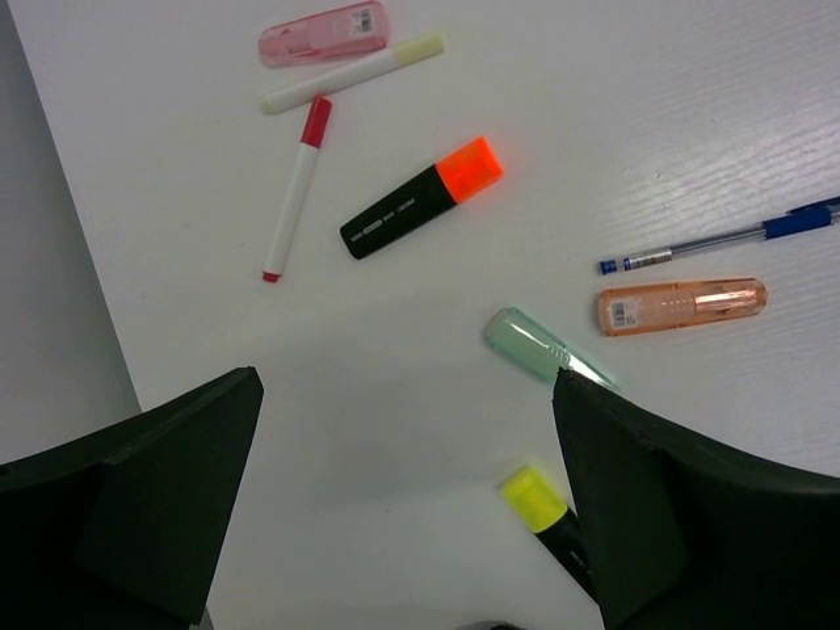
Prompt: From the camera's view, which of the two is not the leftmost: the red-white pen at pixel (319, 112) or the yellow-black highlighter at pixel (546, 515)?
Response: The yellow-black highlighter.

Prompt: Reading the camera's view from left to right, is the gripper reached after the yellow-black highlighter at pixel (546, 515)?
Response: No.

Prompt: Picture this frame reflected across its vertical center line. On which side of the blue pen at pixel (818, 215), left or right, does the pink highlighter at pixel (351, 32) land?
Response: Right.

Prompt: If this photo were printed as a transparency, would the blue pen at pixel (818, 215) appear on the right or left when viewed face-up?
Response: Right.

Prompt: If you index the photo as a matrix with rows counted from the top, does the yellow-black highlighter at pixel (546, 515) sit in a later row than the red-white pen at pixel (319, 112)?
Response: Yes.

Prompt: Treating the picture as a map oriented with north at the top, which is further south: the pink highlighter at pixel (351, 32) or the green highlighter at pixel (515, 335)?
Response: The green highlighter.

